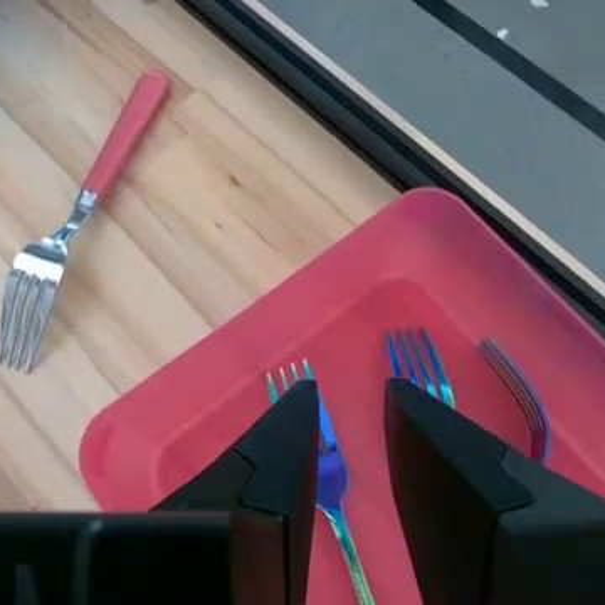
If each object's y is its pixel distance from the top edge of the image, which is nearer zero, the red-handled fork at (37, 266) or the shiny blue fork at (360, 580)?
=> the red-handled fork
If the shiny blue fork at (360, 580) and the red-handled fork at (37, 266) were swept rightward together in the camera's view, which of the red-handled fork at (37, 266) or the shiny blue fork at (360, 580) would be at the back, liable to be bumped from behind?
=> the red-handled fork
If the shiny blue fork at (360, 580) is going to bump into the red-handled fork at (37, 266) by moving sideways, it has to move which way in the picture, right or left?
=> left
